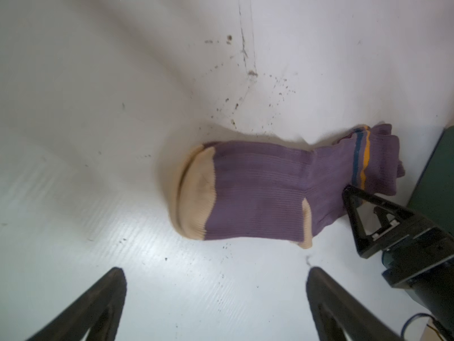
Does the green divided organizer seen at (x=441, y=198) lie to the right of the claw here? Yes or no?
Yes
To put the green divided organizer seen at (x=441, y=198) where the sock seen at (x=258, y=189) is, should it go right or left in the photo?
Left
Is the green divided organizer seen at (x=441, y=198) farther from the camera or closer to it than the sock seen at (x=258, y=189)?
Farther
